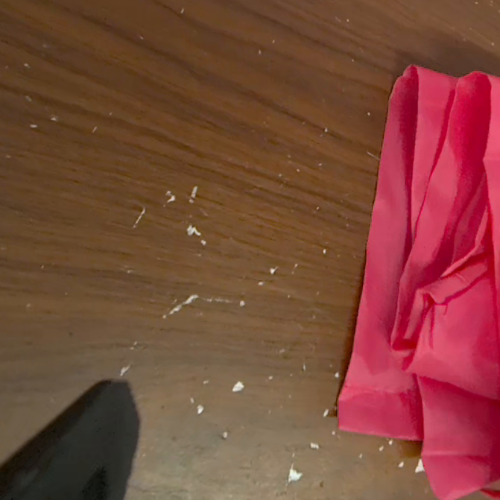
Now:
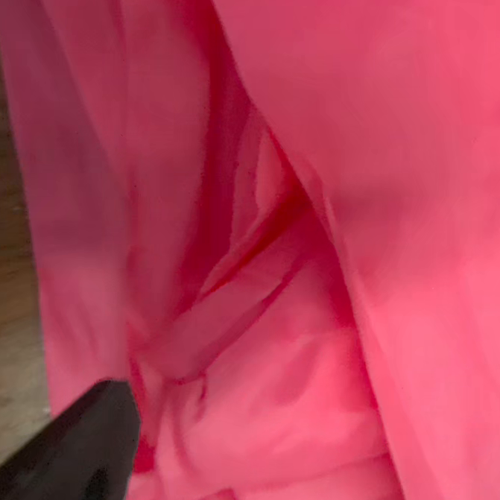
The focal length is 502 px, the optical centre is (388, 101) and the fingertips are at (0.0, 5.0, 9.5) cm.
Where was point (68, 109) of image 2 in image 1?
[403, 193]
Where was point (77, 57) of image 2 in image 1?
[416, 169]
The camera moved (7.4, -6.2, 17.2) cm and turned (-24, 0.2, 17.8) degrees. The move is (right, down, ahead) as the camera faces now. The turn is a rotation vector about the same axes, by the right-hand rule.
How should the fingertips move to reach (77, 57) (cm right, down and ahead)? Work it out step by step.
Match in image 1: (416, 169)
Lens distortion: small
Without the rotation = (416, 169) rotated by (24, -0.2, -17.8) degrees = (402, -54)
Disparity in x = 402 − 77 = 325 px
Pixels from centre = 402 − 388 = 14 px
Depth = (focal length × move right − pixels from centre × move ahead) ÷ disparity = (502 × 7.4 − 14 × 17.2) ÷ 325 = (3714.8 − 240.8) ÷ 325 = 3474 ÷ 325 = 10.7 cm
Right of the camera = (x − centre x) × depth ÷ focal length = (77 − 388) × 10.7 ÷ 502 = -6.6 cm
Down from the camera = (y − centre y) × depth ÷ focal length = (57 − 101) × 10.7 ÷ 502 = -0.9 cm
Offset = (right, down, depth) − fingertips = (-6.6, -0.9, 10.7) − (0.0, 5.0, 9.5) = (-6.6, -5.9, 1.2) cm
Between the fingers? no
